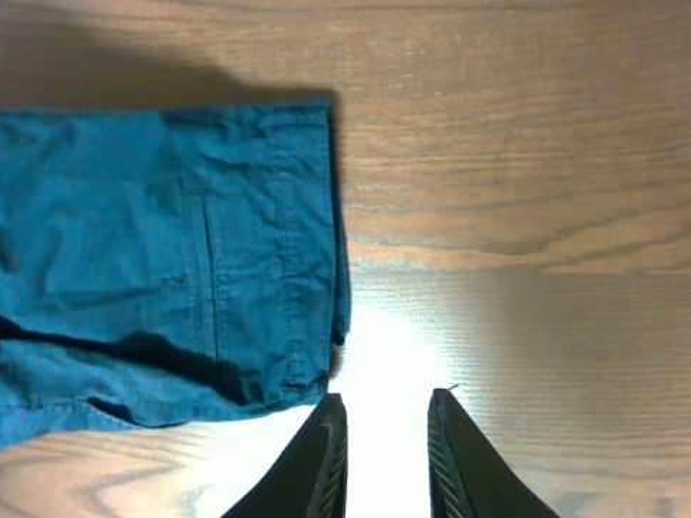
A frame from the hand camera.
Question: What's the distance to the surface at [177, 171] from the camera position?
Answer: The camera is 36.8 centimeters from the surface at [177, 171].

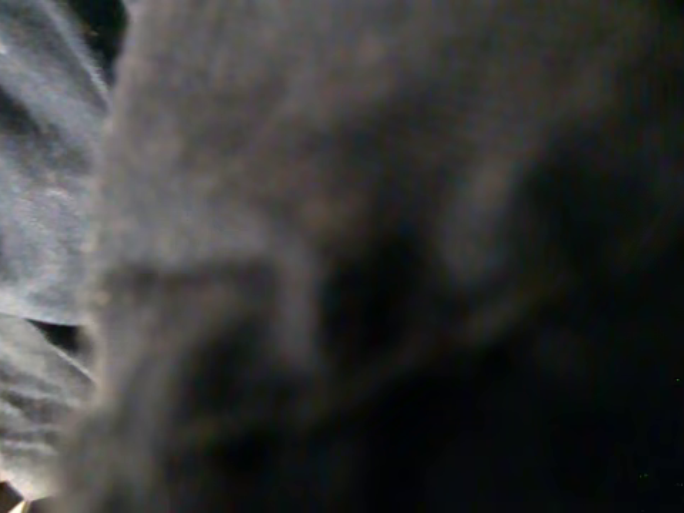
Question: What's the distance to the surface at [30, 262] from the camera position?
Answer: The camera is 11.5 centimeters from the surface at [30, 262].

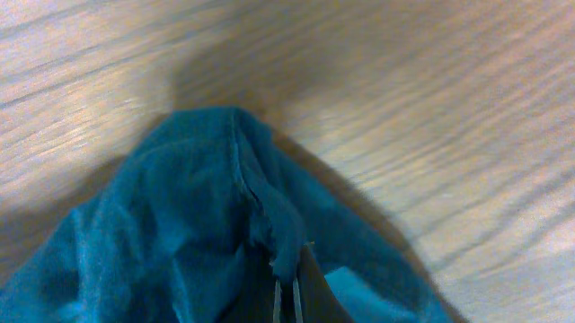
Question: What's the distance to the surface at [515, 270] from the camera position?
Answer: The camera is 17.7 centimeters from the surface at [515, 270].

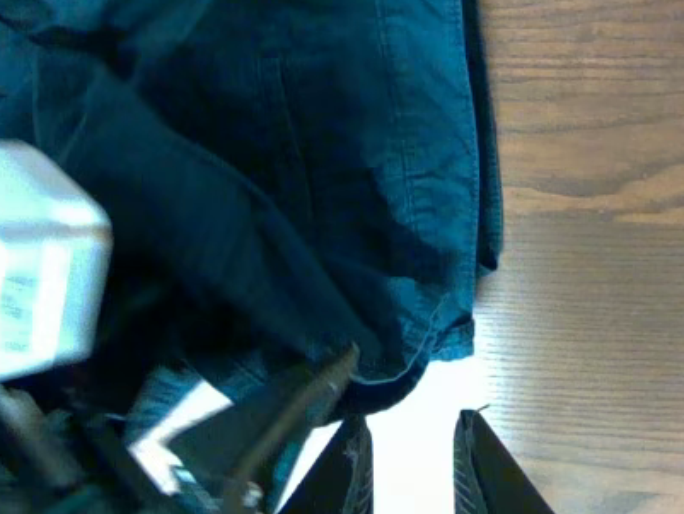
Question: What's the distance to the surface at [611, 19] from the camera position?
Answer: The camera is 27.8 centimeters from the surface at [611, 19].

